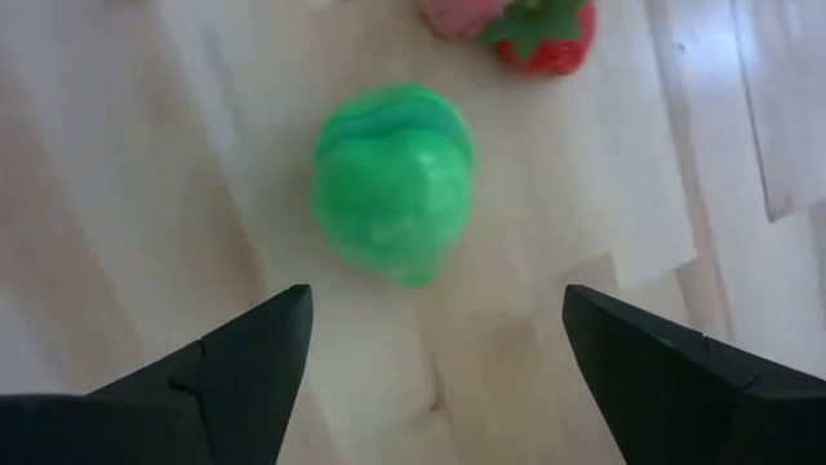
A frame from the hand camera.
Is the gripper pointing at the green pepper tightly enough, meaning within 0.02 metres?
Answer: no
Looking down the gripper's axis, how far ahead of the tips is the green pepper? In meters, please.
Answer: In the pointing direction, the distance still to close between the jaws and the green pepper is 0.01 metres.
